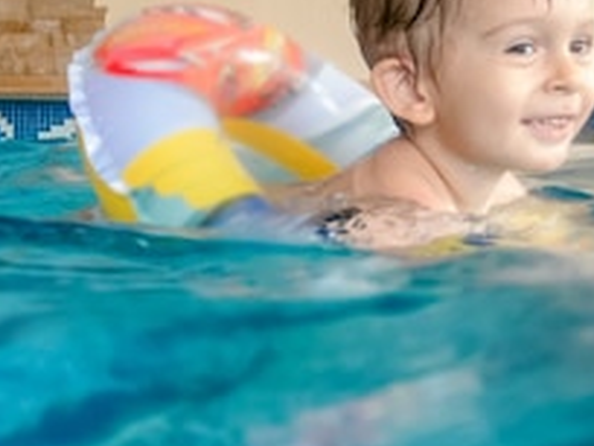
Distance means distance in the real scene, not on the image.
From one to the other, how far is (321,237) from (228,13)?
79cm

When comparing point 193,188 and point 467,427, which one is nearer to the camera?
point 467,427

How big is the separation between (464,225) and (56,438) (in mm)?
1142

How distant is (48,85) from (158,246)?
17.4ft

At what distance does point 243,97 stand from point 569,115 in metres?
0.65

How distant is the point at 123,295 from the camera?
118 cm

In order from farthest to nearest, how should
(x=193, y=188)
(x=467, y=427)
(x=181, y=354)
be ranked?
1. (x=193, y=188)
2. (x=181, y=354)
3. (x=467, y=427)

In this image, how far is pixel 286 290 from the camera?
120 centimetres

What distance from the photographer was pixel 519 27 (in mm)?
1946

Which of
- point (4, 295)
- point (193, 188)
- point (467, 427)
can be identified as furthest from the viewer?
point (193, 188)

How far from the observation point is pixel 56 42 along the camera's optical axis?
22.7ft

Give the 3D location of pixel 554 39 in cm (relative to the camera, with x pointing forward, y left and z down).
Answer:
(196, -36, -26)

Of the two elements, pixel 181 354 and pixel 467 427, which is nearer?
pixel 467 427

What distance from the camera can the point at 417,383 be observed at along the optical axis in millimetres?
898

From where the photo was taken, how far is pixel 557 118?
1982mm

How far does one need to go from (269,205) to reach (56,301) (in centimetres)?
93

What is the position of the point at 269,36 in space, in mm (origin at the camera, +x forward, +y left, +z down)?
(2478, 48, -328)

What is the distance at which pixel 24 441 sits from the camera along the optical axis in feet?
2.89

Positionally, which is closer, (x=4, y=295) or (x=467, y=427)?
(x=467, y=427)

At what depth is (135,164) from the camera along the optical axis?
2.12 metres

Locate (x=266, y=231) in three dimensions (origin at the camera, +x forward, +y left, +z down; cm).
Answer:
(193, 4, 1)

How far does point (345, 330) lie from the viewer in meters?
1.02

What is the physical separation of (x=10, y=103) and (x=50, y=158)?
180 centimetres
